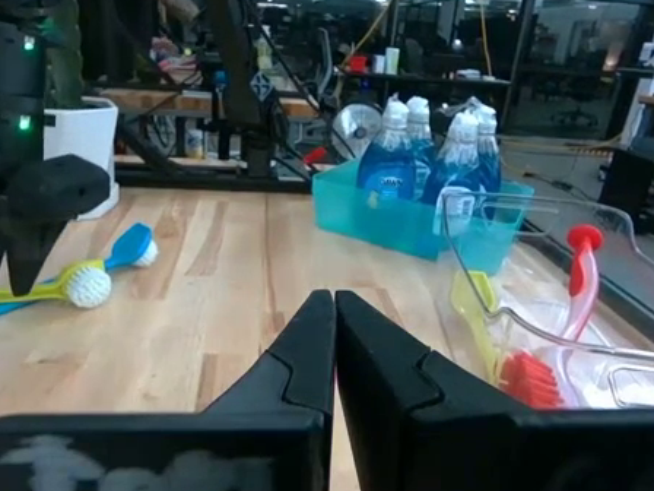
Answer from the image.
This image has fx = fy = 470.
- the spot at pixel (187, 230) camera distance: 587 mm
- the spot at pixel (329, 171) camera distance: 645 mm
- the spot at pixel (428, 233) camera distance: 557 mm
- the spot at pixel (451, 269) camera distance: 541 mm
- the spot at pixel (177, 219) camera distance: 615 mm
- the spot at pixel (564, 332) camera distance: 392 mm
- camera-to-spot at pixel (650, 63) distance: 3741 mm
